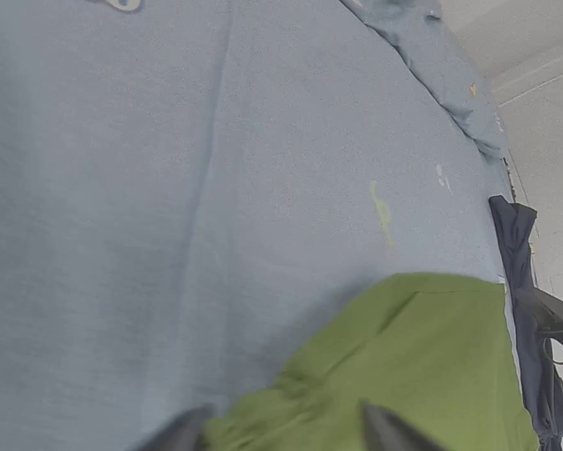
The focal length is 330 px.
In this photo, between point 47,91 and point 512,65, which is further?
point 512,65

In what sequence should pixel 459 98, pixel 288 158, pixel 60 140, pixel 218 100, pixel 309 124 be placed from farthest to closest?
pixel 459 98, pixel 309 124, pixel 288 158, pixel 218 100, pixel 60 140

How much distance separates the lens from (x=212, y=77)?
0.161 meters

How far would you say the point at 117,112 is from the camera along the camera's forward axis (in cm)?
11.8

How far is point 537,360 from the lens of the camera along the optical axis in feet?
1.465

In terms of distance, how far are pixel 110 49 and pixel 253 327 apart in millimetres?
133

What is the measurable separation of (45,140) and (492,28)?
6.076 feet

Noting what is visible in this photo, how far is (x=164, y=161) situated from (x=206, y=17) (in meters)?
0.109

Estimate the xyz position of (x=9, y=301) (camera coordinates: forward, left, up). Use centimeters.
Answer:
(7.4, 7.5, -2.0)

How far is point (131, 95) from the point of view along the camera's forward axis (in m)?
0.124

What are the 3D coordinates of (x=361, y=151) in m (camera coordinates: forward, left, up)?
(0.250, -0.062, 0.058)

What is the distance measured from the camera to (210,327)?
0.114m

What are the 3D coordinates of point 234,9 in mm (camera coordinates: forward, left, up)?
(199, 32, 145)

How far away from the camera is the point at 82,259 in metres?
0.093

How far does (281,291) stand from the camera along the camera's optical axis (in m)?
0.145

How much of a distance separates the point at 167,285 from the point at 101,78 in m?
0.086

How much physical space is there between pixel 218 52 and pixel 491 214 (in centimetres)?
59.1

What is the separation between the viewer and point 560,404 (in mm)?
417

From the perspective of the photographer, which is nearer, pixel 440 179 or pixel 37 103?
pixel 37 103

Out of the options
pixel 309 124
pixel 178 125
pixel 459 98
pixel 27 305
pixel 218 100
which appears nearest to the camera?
pixel 27 305

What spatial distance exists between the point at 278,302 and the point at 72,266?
8.3 centimetres

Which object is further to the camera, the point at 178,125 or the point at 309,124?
the point at 309,124

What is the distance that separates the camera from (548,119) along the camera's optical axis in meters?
0.932
